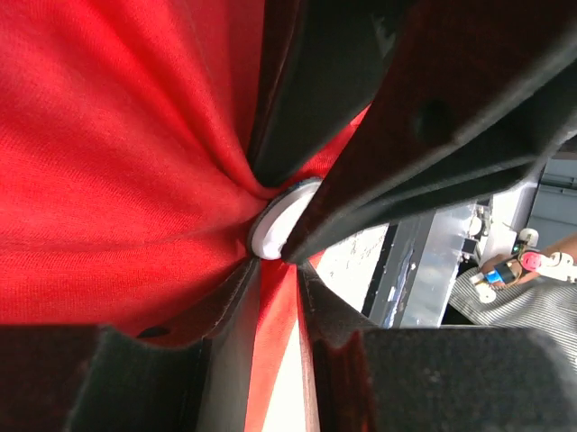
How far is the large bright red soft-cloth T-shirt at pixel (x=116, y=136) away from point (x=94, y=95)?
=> 10 millimeters.
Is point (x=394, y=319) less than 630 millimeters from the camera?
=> Yes.
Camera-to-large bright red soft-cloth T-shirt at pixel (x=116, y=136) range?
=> 81 millimeters.
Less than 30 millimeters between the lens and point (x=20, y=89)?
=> No.
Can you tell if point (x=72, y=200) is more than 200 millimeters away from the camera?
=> No.
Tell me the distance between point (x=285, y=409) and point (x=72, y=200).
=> 196 millimeters.
